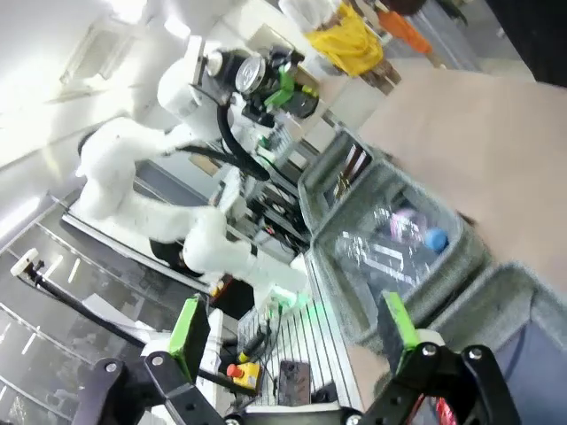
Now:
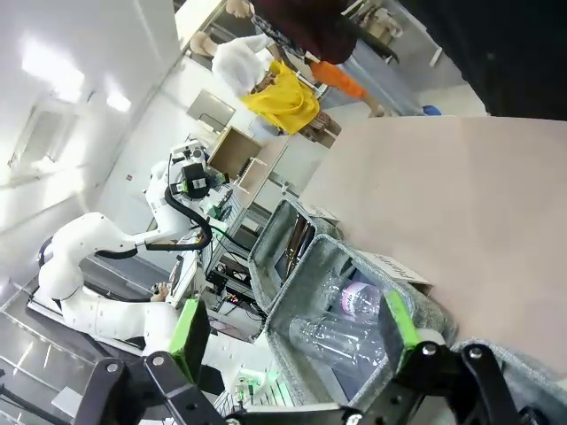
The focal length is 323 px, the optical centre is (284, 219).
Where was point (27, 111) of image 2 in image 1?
[84, 29]
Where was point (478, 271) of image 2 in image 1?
[520, 216]
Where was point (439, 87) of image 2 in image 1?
[503, 57]
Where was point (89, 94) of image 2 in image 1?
[148, 17]
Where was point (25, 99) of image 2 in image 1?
[84, 17]
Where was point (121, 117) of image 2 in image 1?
[178, 42]
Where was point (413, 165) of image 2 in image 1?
[472, 115]
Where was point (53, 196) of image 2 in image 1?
[102, 112]
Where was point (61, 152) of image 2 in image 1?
[114, 71]
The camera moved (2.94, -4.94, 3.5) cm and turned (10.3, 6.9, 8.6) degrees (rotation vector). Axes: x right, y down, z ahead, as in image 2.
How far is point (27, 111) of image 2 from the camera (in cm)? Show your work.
Match in image 1: (84, 29)
Lens distortion: too large to triangulate
Depth ≈ 174.0 cm
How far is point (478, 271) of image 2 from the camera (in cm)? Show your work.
Match in image 1: (520, 216)
Lens distortion: too large to triangulate
Depth ≈ 36.3 cm
